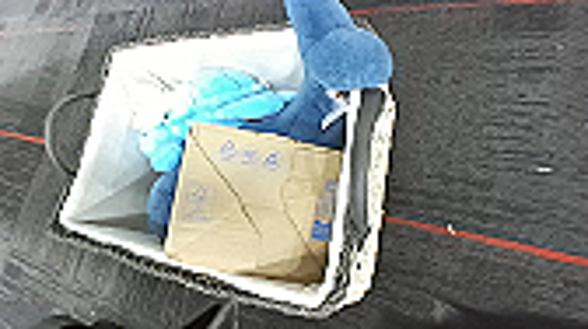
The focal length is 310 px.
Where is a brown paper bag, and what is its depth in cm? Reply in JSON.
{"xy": [250, 201], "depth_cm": 29.1}
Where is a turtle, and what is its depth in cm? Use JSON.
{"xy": [201, 110], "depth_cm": 37.8}
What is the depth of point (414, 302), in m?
0.371
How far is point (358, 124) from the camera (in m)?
0.237
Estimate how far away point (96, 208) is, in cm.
43.0
